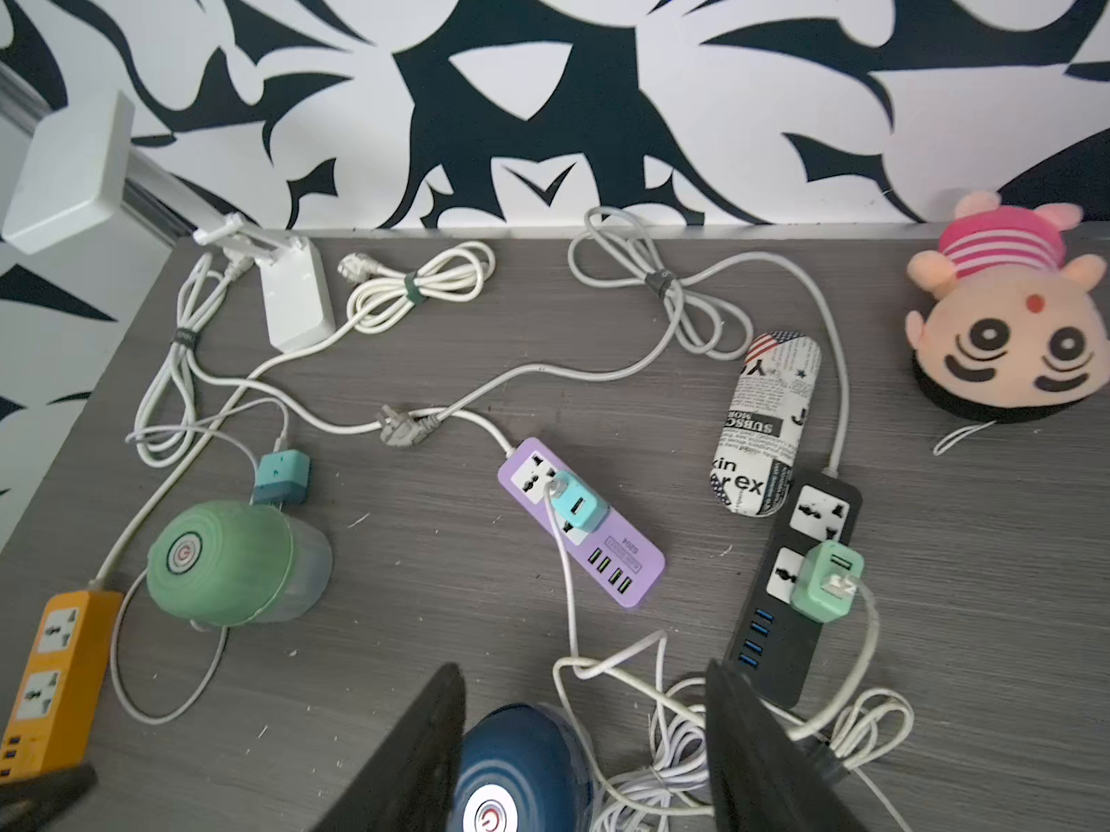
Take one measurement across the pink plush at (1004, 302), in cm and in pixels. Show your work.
True size: about 18.7 cm
Opposite edges: (969, 196), (1043, 417)
Apparent size = sqrt((1043 - 969)^2 + (417 - 196)^2) = 233 px
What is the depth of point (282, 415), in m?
0.515
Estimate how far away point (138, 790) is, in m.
0.394
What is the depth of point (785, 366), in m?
0.393
